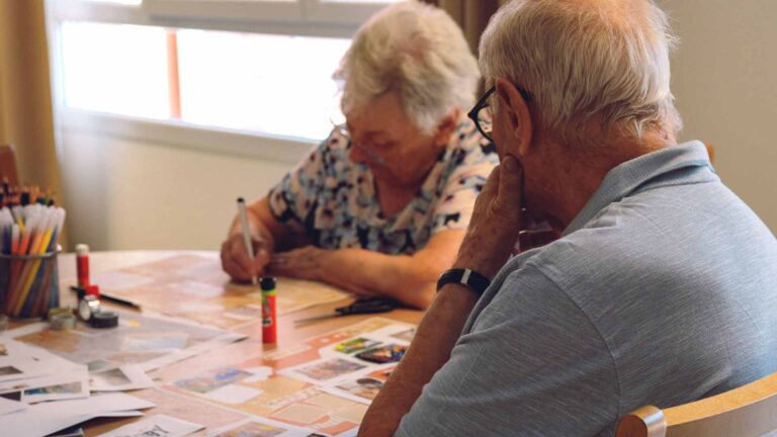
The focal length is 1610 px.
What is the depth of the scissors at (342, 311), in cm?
260.7
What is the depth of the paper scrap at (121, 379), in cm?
230.6
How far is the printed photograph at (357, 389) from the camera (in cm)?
227.5
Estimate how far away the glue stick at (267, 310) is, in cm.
245.9
